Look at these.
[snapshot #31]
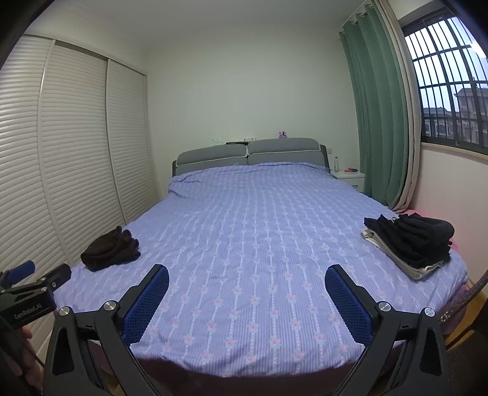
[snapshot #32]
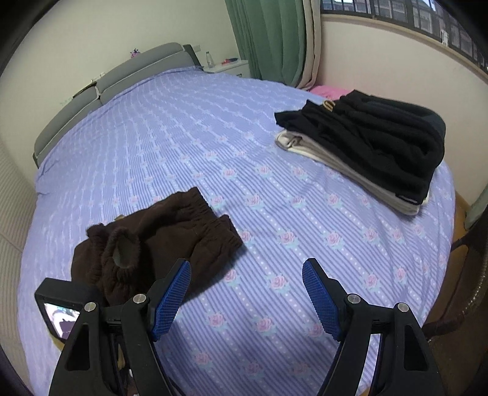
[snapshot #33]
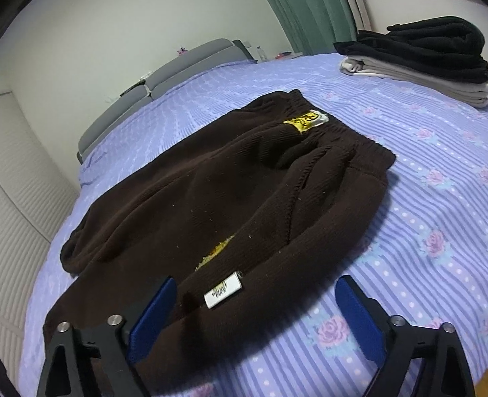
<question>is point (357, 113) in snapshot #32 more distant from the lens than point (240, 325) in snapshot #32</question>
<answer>yes</answer>
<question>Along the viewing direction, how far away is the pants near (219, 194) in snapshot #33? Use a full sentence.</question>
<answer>The scene depth at the pants near (219, 194) in snapshot #33 is 0.19 m.</answer>
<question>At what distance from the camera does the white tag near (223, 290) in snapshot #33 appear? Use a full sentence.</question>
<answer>The z-distance from the camera to the white tag near (223, 290) in snapshot #33 is 0.11 m.</answer>
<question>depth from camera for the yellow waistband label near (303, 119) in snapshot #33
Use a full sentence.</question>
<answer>The estimated depth of the yellow waistband label near (303, 119) in snapshot #33 from the camera is 0.20 m.</answer>
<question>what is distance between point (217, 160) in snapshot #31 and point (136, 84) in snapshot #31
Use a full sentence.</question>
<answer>The distance from point (217, 160) in snapshot #31 to point (136, 84) in snapshot #31 is 1.71 m.</answer>
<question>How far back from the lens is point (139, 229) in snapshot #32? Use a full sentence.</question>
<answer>Point (139, 229) in snapshot #32 appears at a camera distance of 0.24 m.</answer>
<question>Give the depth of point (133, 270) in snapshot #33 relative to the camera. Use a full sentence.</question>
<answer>The estimated depth of point (133, 270) in snapshot #33 from the camera is 0.19 m.</answer>
